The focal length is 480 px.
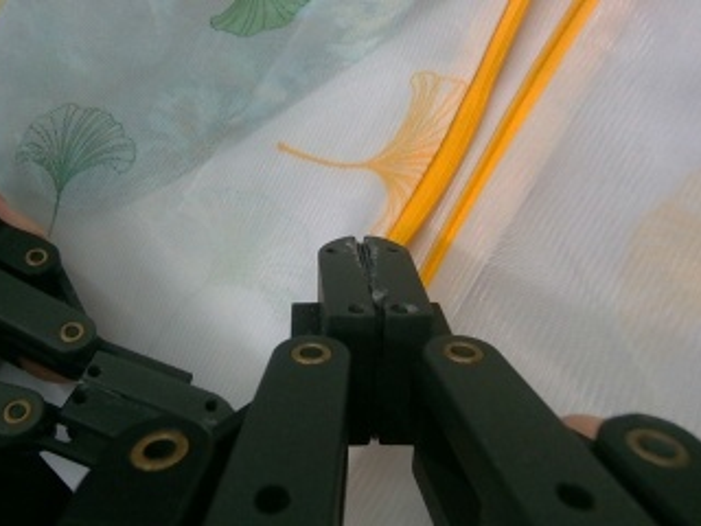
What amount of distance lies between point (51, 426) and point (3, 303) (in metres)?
0.031

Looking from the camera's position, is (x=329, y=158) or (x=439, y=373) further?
(x=329, y=158)

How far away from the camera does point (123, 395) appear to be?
100 mm

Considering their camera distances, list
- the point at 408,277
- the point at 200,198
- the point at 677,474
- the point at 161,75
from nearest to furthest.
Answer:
1. the point at 677,474
2. the point at 408,277
3. the point at 200,198
4. the point at 161,75

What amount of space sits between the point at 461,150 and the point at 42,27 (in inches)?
7.43

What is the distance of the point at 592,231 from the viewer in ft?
0.368

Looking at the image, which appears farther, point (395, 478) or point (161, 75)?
point (161, 75)

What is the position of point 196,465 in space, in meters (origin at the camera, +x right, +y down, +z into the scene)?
(-0.018, 0.023, 0.054)

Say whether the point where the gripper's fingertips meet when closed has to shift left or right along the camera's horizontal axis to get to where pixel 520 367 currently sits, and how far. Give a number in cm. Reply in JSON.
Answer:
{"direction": "right", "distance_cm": 3.3}

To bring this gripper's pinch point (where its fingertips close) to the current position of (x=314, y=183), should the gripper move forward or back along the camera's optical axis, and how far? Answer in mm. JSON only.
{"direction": "forward", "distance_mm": 31}

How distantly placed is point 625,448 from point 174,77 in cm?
18.1

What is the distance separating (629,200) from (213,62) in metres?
0.144

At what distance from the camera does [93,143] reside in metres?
0.174

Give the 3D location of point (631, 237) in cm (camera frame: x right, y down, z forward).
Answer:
(6.3, -0.6, 10.9)

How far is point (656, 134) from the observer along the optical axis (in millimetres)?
115

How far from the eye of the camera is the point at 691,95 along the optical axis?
0.115m

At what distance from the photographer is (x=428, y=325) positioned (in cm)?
7.5

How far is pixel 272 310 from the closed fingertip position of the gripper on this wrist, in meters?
0.035

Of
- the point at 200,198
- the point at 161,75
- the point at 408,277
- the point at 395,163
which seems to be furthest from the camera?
the point at 161,75

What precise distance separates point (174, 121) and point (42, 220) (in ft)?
0.193

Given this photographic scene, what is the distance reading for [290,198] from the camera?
0.145 m

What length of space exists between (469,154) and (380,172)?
2.5cm

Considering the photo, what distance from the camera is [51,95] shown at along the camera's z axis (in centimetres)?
18.6

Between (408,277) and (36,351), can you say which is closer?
(408,277)

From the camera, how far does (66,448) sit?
0.317 feet

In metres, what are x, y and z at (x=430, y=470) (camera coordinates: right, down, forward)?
(0.012, 0.031, 0.072)

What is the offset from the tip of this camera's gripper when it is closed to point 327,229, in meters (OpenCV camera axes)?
(-0.011, -0.016, 0.024)
